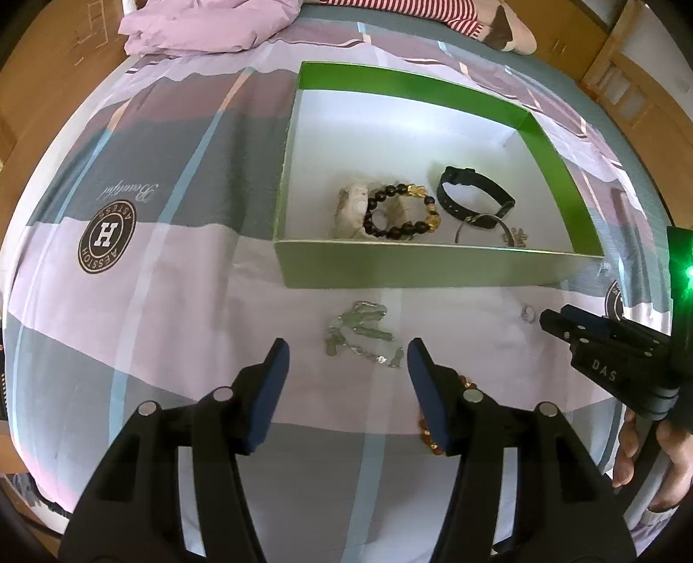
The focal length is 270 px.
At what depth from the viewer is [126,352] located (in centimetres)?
15.3

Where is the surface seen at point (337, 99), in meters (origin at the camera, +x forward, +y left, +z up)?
(0.234, 0.009, 0.190)

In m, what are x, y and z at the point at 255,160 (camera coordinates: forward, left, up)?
(0.227, 0.086, 0.114)

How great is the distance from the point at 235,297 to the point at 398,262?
0.378 feet

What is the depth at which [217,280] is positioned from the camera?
0.595 feet

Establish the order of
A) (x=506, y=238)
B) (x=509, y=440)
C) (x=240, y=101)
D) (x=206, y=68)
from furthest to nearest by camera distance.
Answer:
1. (x=206, y=68)
2. (x=240, y=101)
3. (x=506, y=238)
4. (x=509, y=440)

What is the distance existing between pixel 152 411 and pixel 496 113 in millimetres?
383

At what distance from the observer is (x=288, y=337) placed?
17.8 cm

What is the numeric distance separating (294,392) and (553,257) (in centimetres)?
20.7

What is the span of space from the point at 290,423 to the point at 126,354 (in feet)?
0.46

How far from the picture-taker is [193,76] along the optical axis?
276 millimetres

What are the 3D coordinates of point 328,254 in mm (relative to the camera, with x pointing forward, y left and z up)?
(141, 9, 14)

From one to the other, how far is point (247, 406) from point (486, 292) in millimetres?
206

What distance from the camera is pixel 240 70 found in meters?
0.28

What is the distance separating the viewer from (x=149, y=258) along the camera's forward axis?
18.1 centimetres

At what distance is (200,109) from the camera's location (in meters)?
0.25

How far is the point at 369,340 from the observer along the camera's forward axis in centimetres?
18.4

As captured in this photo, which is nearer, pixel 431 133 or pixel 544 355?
pixel 544 355

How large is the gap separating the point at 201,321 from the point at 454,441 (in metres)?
0.17

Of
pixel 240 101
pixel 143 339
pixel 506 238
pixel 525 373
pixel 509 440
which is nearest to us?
pixel 509 440

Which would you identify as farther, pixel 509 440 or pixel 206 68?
pixel 206 68

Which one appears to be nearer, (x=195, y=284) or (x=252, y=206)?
(x=195, y=284)

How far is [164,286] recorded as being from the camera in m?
0.18
